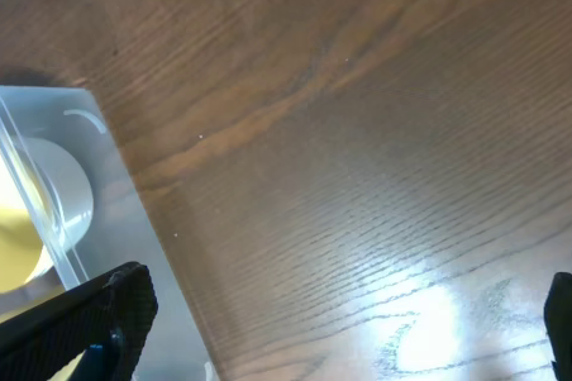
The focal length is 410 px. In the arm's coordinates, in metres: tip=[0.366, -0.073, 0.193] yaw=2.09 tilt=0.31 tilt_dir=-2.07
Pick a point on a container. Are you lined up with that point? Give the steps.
Container: at (42, 123)
Where the gripper would land: (394, 154)
Gap right in the picture ~ -0.232 m
Gap up in the picture ~ 0.023 m
Picture right, in the arm's axes = (cos(yaw), sin(yaw)) = (cos(2.09), sin(2.09)) = (-0.496, 0.868)
Picture up, in the arm's axes = (-sin(yaw), cos(yaw)) = (-0.868, -0.496)
Move = gap right * picture right + gap up * picture up = -0.232 * (-0.496, 0.868) + 0.023 * (-0.868, -0.496) = (0.095, -0.213) m
New position = tip + move = (0.366, -0.073) + (0.095, -0.213) = (0.461, -0.286) m
Distance to move = sqrt(0.095**2 + (-0.213)**2) = 0.233 m
Lined up (within 0.02 m)? 0.233 >= 0.02, so no
